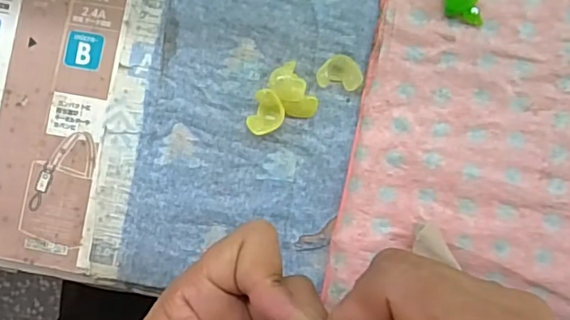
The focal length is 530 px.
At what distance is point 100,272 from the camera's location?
0.294 metres

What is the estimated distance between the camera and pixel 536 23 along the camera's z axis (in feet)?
0.944

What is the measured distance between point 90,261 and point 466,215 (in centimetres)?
20.5

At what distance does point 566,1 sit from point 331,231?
0.588 ft

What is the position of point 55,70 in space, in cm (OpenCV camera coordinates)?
(-12.8, -5.1, 29.0)

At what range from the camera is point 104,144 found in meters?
0.291

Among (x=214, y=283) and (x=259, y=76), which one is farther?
(x=259, y=76)

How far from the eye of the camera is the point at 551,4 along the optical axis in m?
0.291

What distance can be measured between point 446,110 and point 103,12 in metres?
0.198

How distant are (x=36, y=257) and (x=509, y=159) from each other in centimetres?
26.3

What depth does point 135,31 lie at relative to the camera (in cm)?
28.9

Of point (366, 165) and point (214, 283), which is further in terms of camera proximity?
point (366, 165)

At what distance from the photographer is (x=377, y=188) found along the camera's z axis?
292mm

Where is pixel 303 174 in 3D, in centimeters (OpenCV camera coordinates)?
(1.0, 0.8, 29.2)

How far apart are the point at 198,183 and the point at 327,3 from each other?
122 millimetres

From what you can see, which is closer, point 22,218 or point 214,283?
point 214,283

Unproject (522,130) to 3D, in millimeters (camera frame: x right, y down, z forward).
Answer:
(128, -16, 292)

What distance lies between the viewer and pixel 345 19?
0.945ft

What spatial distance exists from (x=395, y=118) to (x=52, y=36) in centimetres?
19.7

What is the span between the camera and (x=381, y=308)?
0.642 ft

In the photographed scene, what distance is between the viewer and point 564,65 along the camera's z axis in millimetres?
290
